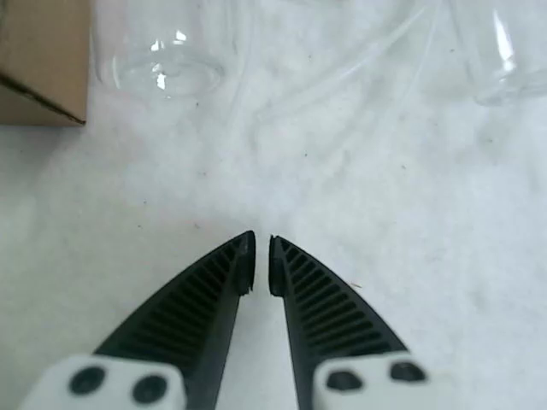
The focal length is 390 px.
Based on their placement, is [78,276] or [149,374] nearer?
[149,374]

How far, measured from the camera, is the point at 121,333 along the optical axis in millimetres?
87

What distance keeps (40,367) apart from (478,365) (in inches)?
6.13

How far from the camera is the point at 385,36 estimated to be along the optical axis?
144 mm

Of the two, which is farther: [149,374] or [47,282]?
[47,282]

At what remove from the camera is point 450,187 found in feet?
0.47

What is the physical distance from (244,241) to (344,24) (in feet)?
0.29

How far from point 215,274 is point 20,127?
0.307 ft

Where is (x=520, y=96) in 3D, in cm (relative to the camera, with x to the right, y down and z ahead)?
(9.5, -3.9, 14.7)

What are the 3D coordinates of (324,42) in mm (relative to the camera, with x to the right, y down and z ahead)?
(20, -58, 143)

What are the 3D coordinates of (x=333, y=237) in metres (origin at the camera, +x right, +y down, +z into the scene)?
(0.024, 0.014, 0.142)

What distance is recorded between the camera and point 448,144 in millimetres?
146

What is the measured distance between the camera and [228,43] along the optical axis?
145 mm

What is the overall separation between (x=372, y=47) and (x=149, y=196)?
0.322ft

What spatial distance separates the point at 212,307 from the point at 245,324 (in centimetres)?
4.5

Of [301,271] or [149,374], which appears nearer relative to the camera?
[149,374]

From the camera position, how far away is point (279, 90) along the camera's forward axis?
0.471ft

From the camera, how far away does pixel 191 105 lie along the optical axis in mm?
144

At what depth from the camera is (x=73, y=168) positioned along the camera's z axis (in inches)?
5.55

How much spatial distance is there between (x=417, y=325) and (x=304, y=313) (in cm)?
6.6

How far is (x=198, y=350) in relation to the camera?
0.08 metres
